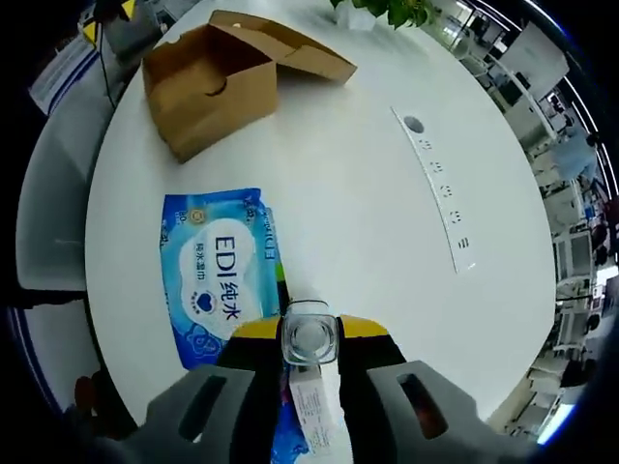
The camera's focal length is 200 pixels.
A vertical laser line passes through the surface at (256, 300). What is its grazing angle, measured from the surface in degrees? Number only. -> 85
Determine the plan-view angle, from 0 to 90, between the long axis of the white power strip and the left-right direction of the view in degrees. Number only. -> 76
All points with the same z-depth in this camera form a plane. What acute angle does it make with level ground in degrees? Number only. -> 14
